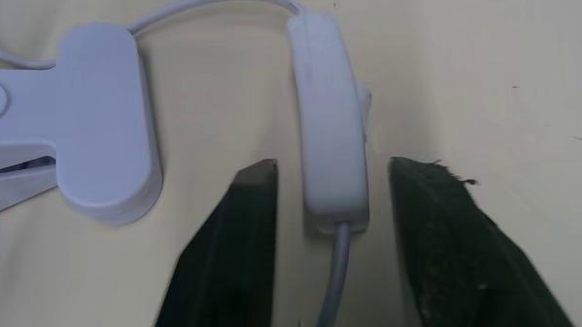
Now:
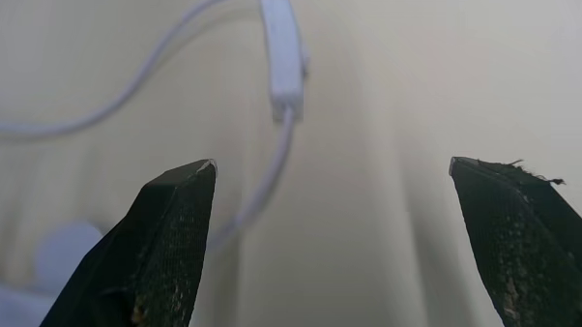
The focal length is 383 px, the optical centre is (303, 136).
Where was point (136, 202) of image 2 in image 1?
on the gripper
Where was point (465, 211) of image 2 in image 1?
on the gripper
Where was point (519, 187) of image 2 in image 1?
on the gripper
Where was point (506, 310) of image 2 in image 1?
on the gripper
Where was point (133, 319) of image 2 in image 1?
on the gripper
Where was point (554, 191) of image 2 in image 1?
on the gripper
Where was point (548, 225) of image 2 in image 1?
on the gripper
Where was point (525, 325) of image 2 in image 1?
on the gripper
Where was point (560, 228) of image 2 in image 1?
on the gripper
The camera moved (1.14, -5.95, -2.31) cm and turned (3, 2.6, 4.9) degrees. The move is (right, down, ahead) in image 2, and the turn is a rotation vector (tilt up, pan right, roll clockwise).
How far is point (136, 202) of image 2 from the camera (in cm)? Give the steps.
Match in image 1: it moves with the camera, so can't triangulate
Depth ~ 7.5 cm
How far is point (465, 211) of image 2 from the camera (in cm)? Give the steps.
Match in image 1: it moves with the camera, so can't triangulate
Depth ~ 9.8 cm
